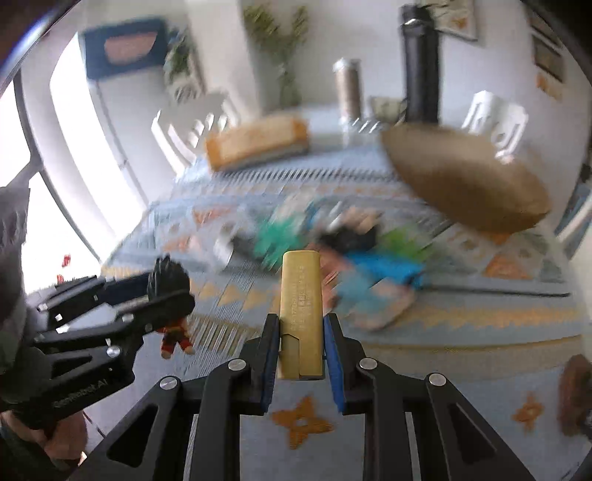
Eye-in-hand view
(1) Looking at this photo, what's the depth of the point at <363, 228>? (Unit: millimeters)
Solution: 181
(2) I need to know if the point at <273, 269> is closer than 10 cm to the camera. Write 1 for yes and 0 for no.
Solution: 0
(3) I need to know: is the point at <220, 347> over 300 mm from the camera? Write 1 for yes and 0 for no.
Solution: 0
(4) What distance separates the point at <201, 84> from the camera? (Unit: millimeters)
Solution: 687
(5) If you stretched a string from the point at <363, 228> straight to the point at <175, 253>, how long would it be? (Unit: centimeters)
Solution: 22.9
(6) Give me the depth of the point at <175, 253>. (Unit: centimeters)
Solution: 26.5
